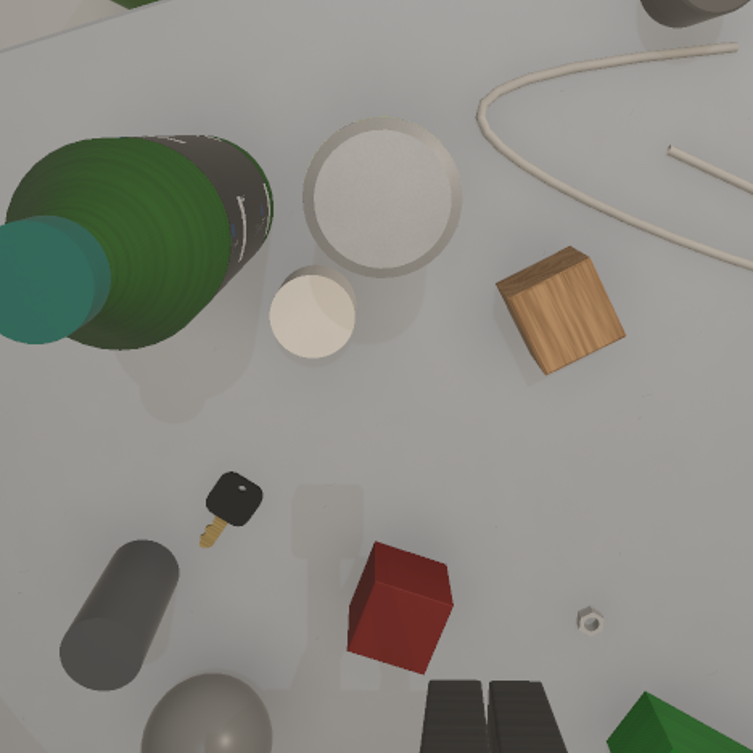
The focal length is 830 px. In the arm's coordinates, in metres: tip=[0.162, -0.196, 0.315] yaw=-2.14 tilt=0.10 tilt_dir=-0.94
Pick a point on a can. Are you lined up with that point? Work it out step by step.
Can: pixel (382, 197)
Going straight down, the gripper lands at: (398, 273)
Error right in the image ≈ -0.010 m
Error up in the image ≈ 0.048 m
Image right, in the arm's axes = (cos(yaw), sin(yaw)) = (cos(-2.14), sin(-2.14)) = (-0.539, -0.842)
Image up, in the arm's axes = (-sin(yaw), cos(yaw)) = (0.842, -0.539)
Move = error right · image right + error up · image up = -0.010 · (-0.539, -0.842) + 0.048 · (0.842, -0.539) = (0.046, -0.017) m
New position = tip + move = (0.162, -0.196) + (0.046, -0.017) = (0.208, -0.213) m
Length of the move = √(0.046² + (-0.017)²) = 0.049 m
Lined up (within 0.02 m)? 0.049 ≥ 0.02, so no
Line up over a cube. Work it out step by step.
Cube: pixel (560, 309)
Going straight down, the gripper lands at: (398, 273)
Error right in the image ≈ 0.073 m
Error up in the image ≈ -0.009 m
Image right, in the arm's axes = (cos(yaw), sin(yaw)) = (cos(-2.14), sin(-2.14)) = (-0.539, -0.842)
Image up, in the arm's axes = (-sin(yaw), cos(yaw)) = (0.842, -0.539)
Move = error right · image right + error up · image up = 0.073 · (-0.539, -0.842) + (-0.009) · (0.842, -0.539) = (-0.047, -0.057) m
New position = tip + move = (0.162, -0.196) + (-0.047, -0.057) = (0.115, -0.253) m
Length of the move = √((-0.047)² + (-0.057)²) = 0.074 m
Already lined up (within 0.02 m)? 0.074 ≥ 0.02, so no
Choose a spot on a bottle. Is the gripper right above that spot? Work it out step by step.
Bottle: pixel (126, 240)
Going straight down, the gripper lands at: (398, 273)
Error right in the image ≈ -0.080 m
Error up in the image ≈ 0.039 m
Image right, in the arm's axes = (cos(yaw), sin(yaw)) = (cos(-2.14), sin(-2.14)) = (-0.539, -0.842)
Image up, in the arm's axes = (-sin(yaw), cos(yaw)) = (0.842, -0.539)
Move = error right · image right + error up · image up = -0.080 · (-0.539, -0.842) + 0.039 · (0.842, -0.539) = (0.076, 0.046) m
New position = tip + move = (0.162, -0.196) + (0.076, 0.046) = (0.238, -0.150) m
Length of the move = √(0.076² + 0.046²) = 0.089 m
Lined up (within 0.02 m)? 0.089 ≥ 0.02, so no
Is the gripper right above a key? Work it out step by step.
Key: pixel (230, 506)
Going straight down, the gripper lands at: (398, 273)
Error right in the image ≈ -0.086 m
Error up in the image ≈ -0.124 m
Image right, in the arm's axes = (cos(yaw), sin(yaw)) = (cos(-2.14), sin(-2.14)) = (-0.539, -0.842)
Image up, in the arm's axes = (-sin(yaw), cos(yaw)) = (0.842, -0.539)
Move = error right · image right + error up · image up = -0.086 · (-0.539, -0.842) + (-0.124) · (0.842, -0.539) = (-0.058, 0.139) m
New position = tip + move = (0.162, -0.196) + (-0.058, 0.139) = (0.104, -0.057) m
Length of the move = √((-0.058)² + 0.139²) = 0.151 m
Lined up (within 0.02 m)? 0.151 ≥ 0.02, so no
